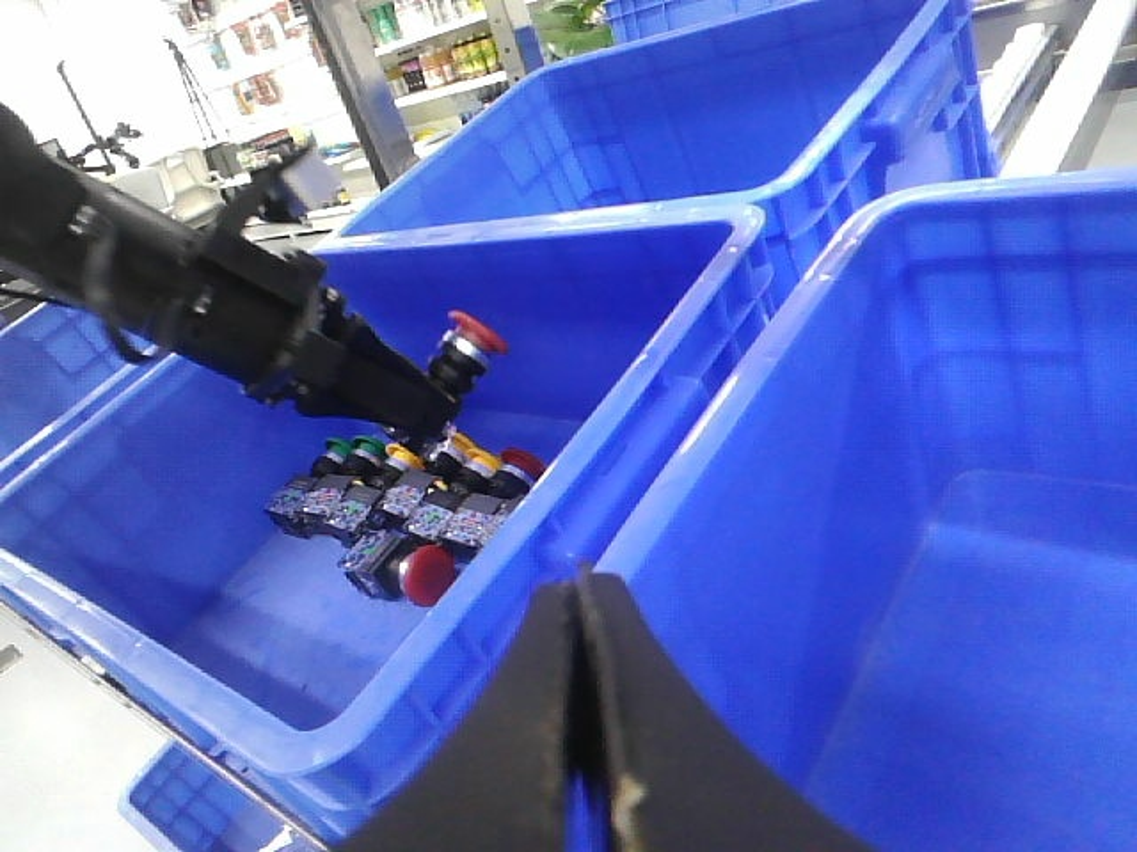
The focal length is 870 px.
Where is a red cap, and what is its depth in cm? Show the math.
Location: (432, 572)
Endpoints: (405, 595), (448, 552)
Size in the image = sqrt((448 - 405)^2 + (595 - 552)^2) = 61 px
True size ≈ 3.7 cm
Distance = focal length * true size / size in the image = 870 * 3.7 / 61 = 52.8 cm
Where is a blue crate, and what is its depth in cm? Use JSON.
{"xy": [878, 558], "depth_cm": 40.3}
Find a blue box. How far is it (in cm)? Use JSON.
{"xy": [803, 110], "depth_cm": 73.0}
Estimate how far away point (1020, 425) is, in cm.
41.9
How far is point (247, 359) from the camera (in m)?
0.401
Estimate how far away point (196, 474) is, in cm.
64.7
